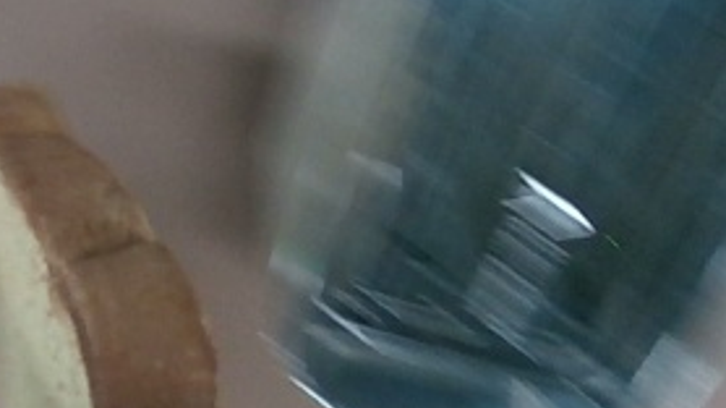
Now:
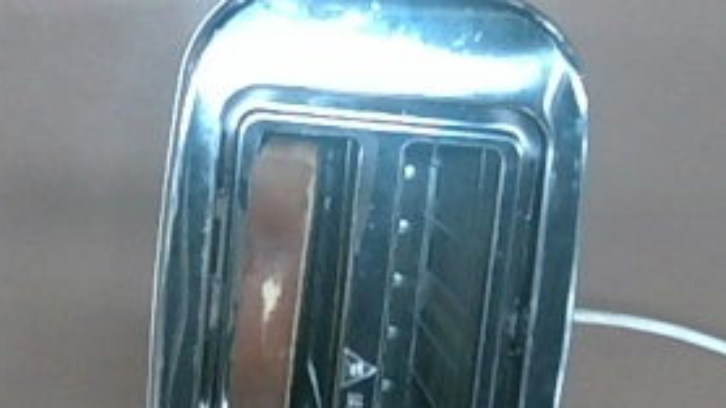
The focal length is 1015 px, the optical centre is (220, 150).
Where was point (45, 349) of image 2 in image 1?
[147, 70]
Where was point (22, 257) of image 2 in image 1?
out of view
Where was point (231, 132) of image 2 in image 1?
out of view
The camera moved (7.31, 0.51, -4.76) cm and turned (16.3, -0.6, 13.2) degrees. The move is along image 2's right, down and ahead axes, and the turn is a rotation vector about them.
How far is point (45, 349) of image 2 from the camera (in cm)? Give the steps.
Match in image 1: (147, 70)
Lens distortion: small
Corrected for the turn = (147, 70) rotated by (-16.3, 0.6, -13.2) degrees = (173, 377)
Parallax in x = 173 − 45 = 128 px
Pixels from centre = 173 − 220 = -47 px
Depth = (focal length × move right − pixels from centre × move ahead) ÷ parallax = (1015 × 7.31 − (-47) × (-4.76)) ÷ 128 = (7419.65 − 223.72) ÷ 128 = 7195.93 ÷ 128 = 56.2 cm
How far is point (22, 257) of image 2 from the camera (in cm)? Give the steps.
Match in image 1: out of view, so can't triangulate
Estimated depth ≈ 55.9 cm
